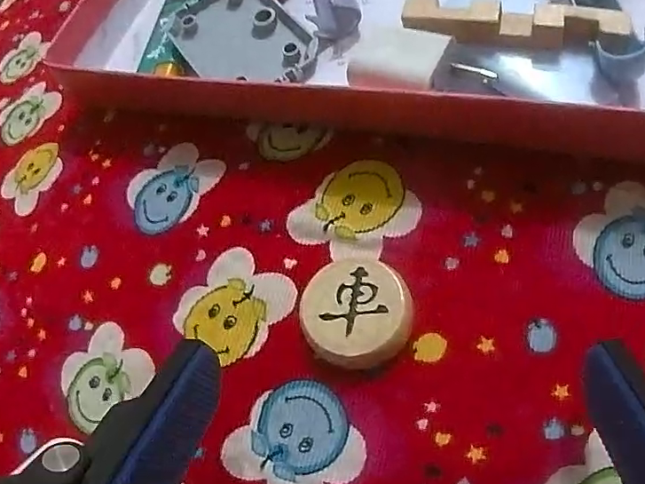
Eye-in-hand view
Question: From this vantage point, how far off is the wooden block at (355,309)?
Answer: 14.4 centimeters

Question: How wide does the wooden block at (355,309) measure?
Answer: 3.1 centimeters

